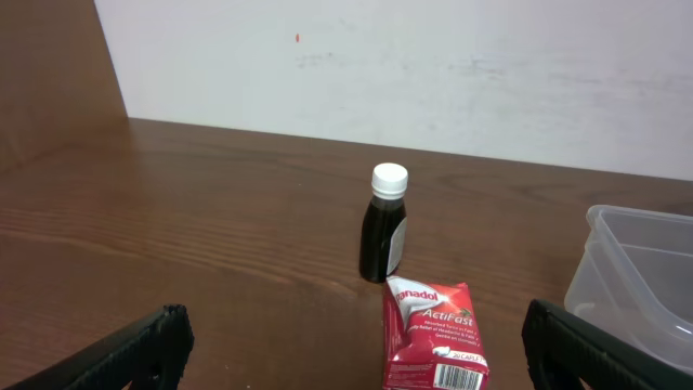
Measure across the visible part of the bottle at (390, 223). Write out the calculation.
Physical size ≈ 3.7 cm
Endpoints: (364, 219), (405, 226)
Size in pixels = √((405 − 364)² + (226 − 219)²) = 42 px
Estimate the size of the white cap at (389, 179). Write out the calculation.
Physical size ≈ 3.0 cm
Endpoints: (387, 198), (391, 163)
Size in pixels = √((391 − 387)² + (198 − 163)²) = 35 px
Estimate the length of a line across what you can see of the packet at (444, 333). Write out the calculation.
Physical size ≈ 7.1 cm
Endpoints: (384, 333), (478, 333)
Size in pixels = 478 − 384 = 94 px
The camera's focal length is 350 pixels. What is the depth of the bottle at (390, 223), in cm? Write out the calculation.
Distance from the camera = focal length × physical size / size in pixels = 350 × 3.7 / 42 = 30.8 cm
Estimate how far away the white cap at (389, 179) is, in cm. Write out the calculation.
Distance from the camera = focal length × physical size / size in pixels = 350 × 3.0 / 35 = 30.0 cm
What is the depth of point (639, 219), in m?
0.288
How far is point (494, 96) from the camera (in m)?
0.547
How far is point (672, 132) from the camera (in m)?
0.526
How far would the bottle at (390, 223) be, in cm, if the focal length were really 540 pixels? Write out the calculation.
Distance from the camera = focal length × physical size / size in pixels = 540 × 3.7 / 42 = 47.6 cm
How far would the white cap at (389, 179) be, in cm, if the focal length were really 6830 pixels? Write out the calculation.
Distance from the camera = focal length × physical size / size in pixels = 6830 × 3.0 / 35 = 585.4 cm
